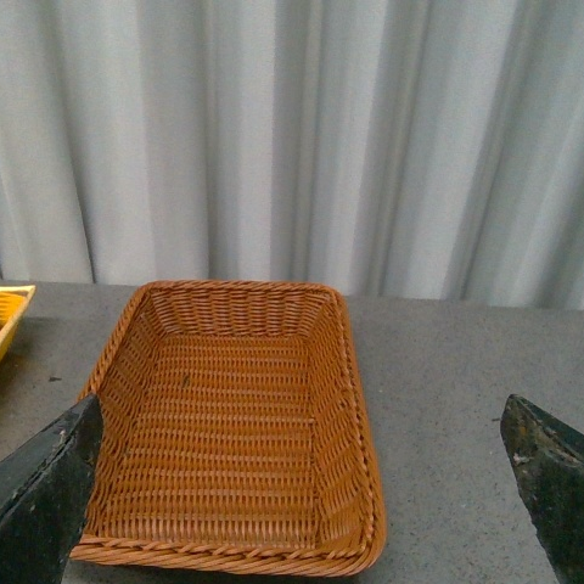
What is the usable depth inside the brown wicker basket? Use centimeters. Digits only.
5.3
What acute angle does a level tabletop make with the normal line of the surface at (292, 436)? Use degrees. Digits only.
89
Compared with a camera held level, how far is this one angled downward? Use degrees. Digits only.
29
